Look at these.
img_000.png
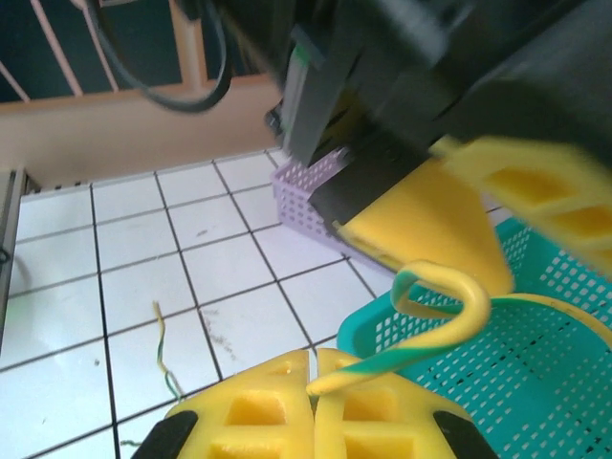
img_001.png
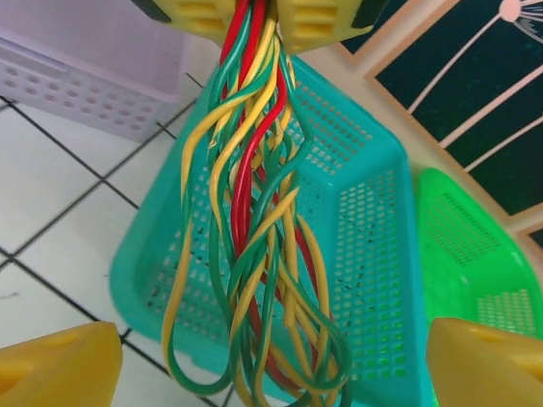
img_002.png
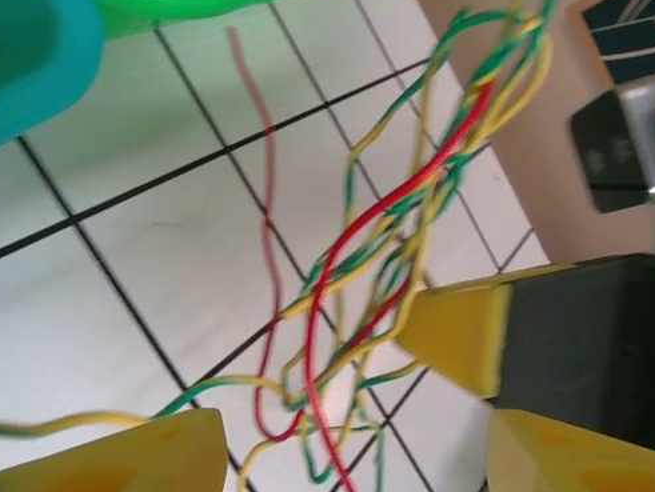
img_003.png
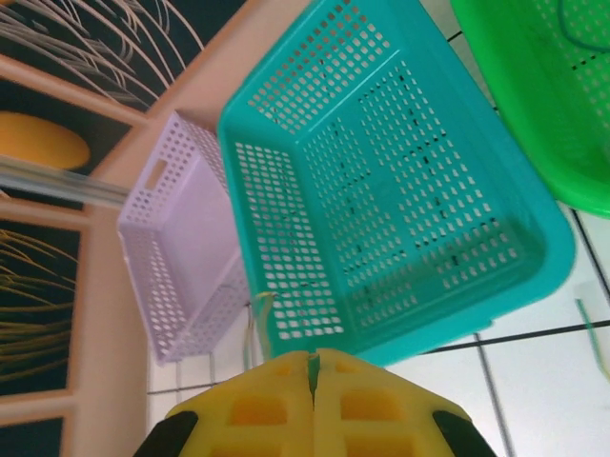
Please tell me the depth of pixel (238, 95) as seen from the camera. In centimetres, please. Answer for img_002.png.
33.3 cm
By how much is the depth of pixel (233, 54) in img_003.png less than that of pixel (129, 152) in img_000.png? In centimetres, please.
14.1 cm
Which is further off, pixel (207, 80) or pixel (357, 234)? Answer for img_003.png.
pixel (207, 80)
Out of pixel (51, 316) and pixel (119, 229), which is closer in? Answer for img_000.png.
pixel (51, 316)
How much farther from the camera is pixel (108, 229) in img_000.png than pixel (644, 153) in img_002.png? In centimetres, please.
36.7 cm
